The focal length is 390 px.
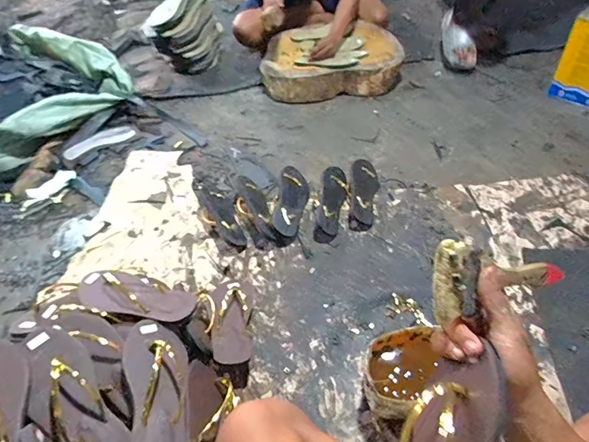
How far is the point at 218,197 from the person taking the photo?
1.071 m

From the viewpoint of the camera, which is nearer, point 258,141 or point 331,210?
point 331,210

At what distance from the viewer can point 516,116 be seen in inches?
47.07

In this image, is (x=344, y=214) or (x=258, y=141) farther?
(x=258, y=141)

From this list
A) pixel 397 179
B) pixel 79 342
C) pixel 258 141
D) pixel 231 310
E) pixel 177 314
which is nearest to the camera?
pixel 79 342

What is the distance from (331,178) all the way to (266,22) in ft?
2.251

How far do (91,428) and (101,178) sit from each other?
2.738ft

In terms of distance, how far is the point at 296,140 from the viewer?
4.171 feet

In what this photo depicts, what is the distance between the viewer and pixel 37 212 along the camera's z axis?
1.165 m

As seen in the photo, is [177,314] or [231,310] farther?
[231,310]

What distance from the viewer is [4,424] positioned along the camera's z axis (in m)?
0.514

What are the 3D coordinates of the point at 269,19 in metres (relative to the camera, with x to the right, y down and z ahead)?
(-0.081, -0.690, 1.361)

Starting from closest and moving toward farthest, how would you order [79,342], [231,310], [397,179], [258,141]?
[79,342], [231,310], [397,179], [258,141]

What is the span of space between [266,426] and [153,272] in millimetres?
586

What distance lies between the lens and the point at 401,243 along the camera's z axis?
0.927m

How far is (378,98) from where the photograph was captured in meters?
1.359

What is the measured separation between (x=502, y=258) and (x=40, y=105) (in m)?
1.406

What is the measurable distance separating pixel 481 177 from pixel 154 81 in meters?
1.306

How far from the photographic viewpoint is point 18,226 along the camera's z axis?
1.132 metres

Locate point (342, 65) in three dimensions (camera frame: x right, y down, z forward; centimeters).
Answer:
(17.0, -53.6, 134.6)

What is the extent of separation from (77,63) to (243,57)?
0.605 metres

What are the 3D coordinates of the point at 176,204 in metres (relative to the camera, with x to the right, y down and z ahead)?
(-0.322, -0.047, 1.125)

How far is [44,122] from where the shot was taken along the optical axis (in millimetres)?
1312
